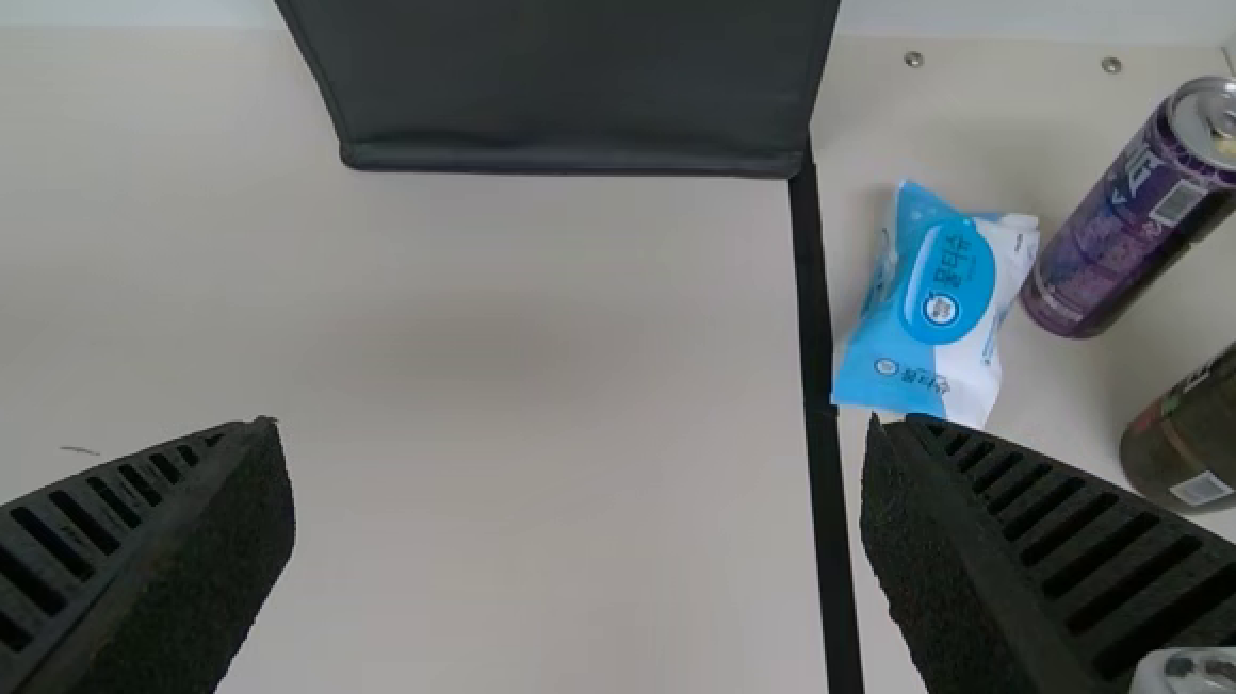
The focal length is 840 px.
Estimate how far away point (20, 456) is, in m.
0.460
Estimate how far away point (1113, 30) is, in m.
0.602
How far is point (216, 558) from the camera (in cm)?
9.2
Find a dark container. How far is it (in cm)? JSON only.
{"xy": [1230, 420], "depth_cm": 37.9}
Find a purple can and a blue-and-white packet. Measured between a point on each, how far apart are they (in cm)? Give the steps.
Purple can: at (1147, 218), depth ≈ 40.8 cm
Blue-and-white packet: at (934, 301), depth ≈ 44.5 cm
Difference across the image ≈ 10.0 cm
Depth difference = 44.5 - 40.8 = 3.7 cm
Straight-line distance = sqrt(difference across the image^2 + depth difference^2) = sqrt(10.0^2 + 3.7^2) = 10.7 cm
